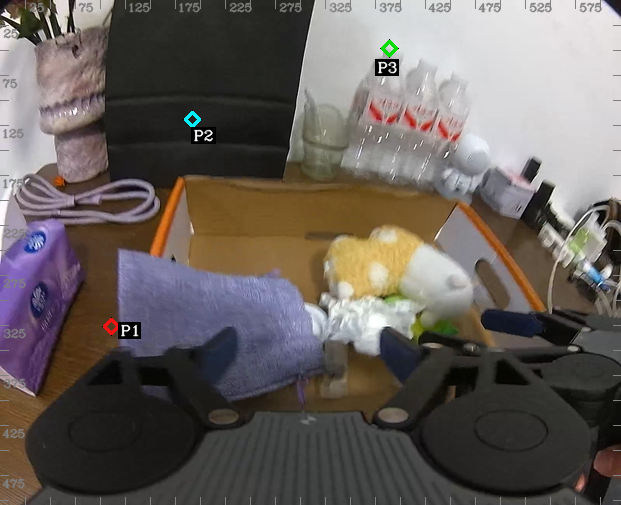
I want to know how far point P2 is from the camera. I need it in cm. Roughly 31.1 centimeters from the viewpoint.
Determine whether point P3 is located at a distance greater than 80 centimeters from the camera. no
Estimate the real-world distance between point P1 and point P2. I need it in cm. roughly 25.8 centimeters
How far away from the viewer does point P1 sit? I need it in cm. It's roughly 20.4 centimeters from the lens.
